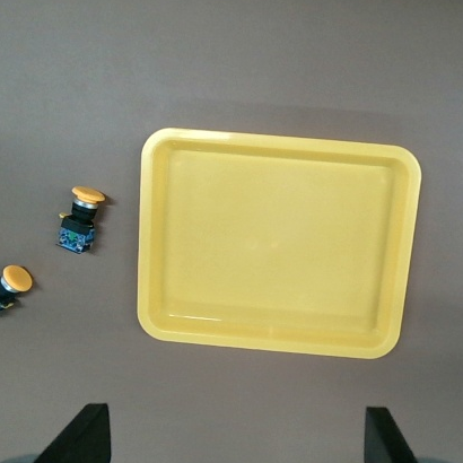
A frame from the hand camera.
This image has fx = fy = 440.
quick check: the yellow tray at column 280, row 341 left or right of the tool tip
Right
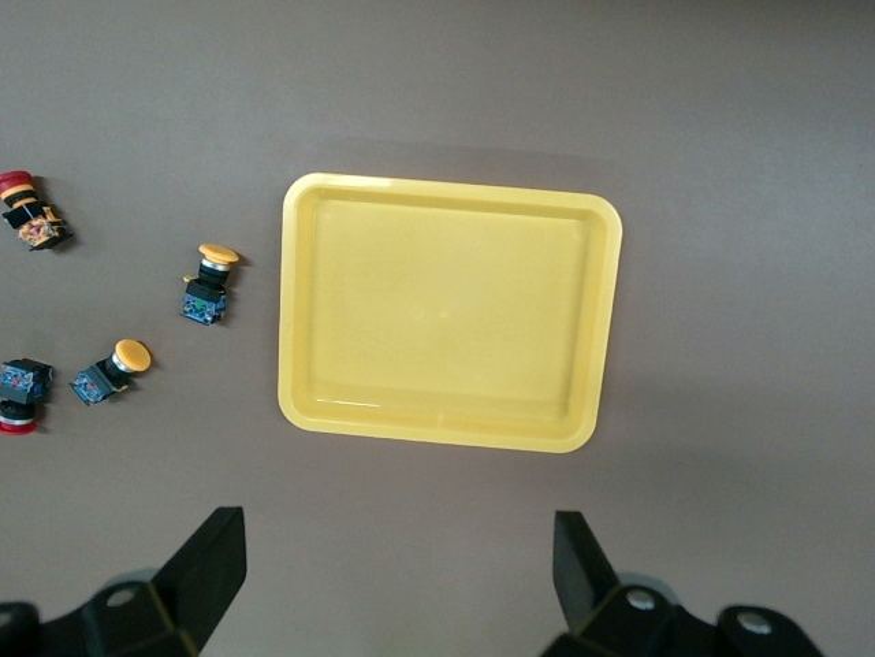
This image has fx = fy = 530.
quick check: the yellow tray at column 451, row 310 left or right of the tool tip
Right
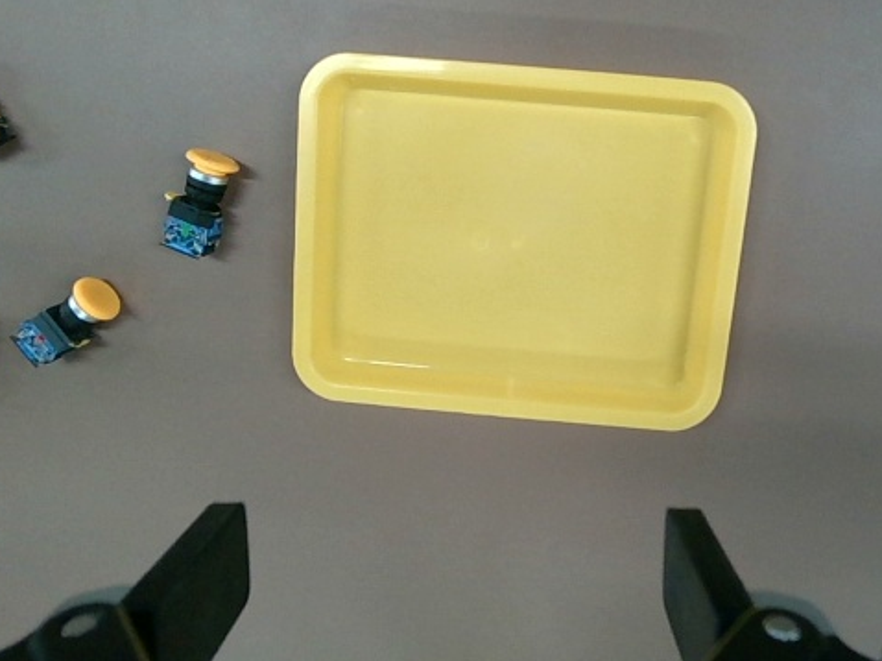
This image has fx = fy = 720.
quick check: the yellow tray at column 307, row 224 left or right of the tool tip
Left
